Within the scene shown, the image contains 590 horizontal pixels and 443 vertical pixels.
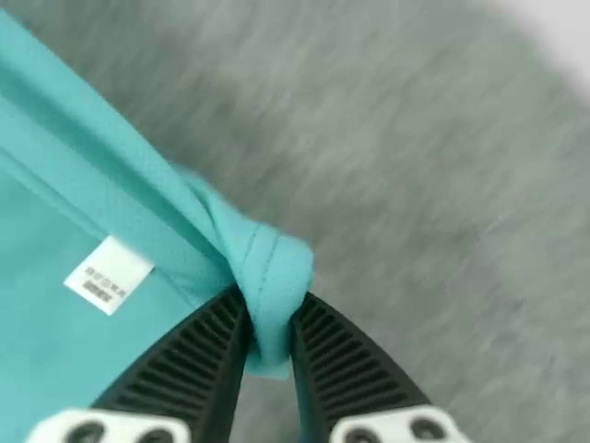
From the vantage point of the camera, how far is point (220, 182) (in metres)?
0.20

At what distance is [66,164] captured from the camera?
128mm

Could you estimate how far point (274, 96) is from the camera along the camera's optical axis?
20.5cm

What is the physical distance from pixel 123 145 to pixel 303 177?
100 mm

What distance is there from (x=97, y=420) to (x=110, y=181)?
0.08 meters

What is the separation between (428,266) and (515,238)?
63mm

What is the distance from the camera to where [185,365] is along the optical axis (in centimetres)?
9.1

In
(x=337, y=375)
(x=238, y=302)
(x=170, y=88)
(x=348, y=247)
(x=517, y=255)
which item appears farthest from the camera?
(x=517, y=255)

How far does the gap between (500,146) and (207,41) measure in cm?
17.4

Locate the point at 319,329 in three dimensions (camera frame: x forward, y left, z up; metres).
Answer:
(0.110, -0.004, -0.028)

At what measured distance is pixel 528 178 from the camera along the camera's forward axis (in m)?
0.25

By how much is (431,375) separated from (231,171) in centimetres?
15.5

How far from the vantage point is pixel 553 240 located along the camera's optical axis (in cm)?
25.9

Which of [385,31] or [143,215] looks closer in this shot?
[143,215]

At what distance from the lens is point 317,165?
0.21 metres

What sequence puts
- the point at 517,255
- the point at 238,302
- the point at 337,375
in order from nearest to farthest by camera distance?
the point at 337,375 < the point at 238,302 < the point at 517,255

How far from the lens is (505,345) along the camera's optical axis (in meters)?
0.25

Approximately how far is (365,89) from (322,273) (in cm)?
10.0

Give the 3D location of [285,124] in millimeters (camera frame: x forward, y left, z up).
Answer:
(206, 9, 49)

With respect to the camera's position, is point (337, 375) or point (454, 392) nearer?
point (337, 375)

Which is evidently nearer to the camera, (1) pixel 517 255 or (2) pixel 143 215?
(2) pixel 143 215

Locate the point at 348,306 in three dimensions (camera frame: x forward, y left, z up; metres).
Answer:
(0.215, -0.023, -0.044)

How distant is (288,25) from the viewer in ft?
0.68
